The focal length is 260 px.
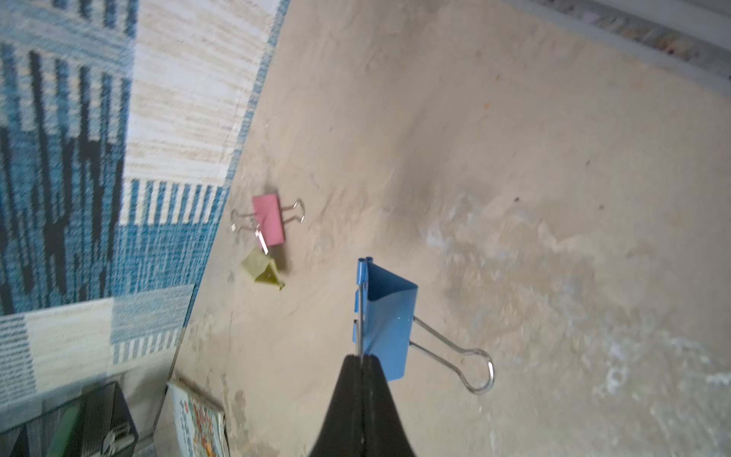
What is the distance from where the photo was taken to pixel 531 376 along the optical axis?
145mm

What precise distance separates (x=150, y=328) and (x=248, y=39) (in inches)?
20.02

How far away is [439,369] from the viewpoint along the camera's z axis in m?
0.18

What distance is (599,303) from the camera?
0.412ft

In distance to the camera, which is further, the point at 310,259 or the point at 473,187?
the point at 310,259

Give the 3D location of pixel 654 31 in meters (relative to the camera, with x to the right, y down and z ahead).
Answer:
(0.131, -0.081, 0.115)

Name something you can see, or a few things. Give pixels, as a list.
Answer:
- blue clip [389,320]

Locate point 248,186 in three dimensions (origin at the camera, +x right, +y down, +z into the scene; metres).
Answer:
(-0.141, -0.047, 0.324)

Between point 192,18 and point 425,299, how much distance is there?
0.32 meters

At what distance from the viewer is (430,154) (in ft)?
0.57

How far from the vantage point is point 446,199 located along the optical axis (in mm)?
170

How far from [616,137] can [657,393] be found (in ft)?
0.36

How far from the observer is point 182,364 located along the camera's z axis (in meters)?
0.53

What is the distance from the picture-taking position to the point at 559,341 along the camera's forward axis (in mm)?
136

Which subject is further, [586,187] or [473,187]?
[473,187]

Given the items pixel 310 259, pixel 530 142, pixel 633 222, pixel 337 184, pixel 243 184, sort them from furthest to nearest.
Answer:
pixel 243 184 → pixel 310 259 → pixel 337 184 → pixel 530 142 → pixel 633 222

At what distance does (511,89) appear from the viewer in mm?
144

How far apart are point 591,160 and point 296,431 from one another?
0.35 metres
